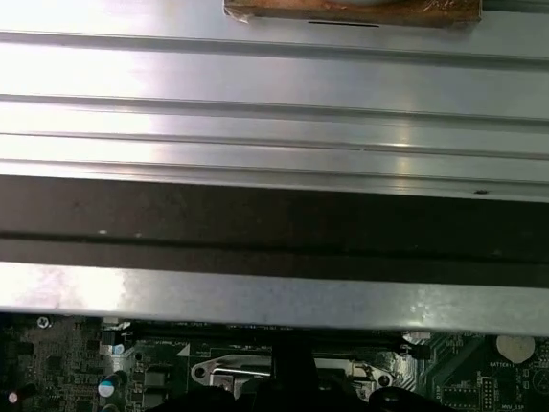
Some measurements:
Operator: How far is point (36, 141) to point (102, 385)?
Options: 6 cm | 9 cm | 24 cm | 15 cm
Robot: 15 cm
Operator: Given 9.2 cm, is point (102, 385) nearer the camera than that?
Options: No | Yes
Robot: No
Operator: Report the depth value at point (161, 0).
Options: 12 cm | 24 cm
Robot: 24 cm
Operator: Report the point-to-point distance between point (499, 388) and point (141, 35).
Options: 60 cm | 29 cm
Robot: 29 cm
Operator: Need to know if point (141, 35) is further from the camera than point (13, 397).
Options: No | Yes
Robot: Yes
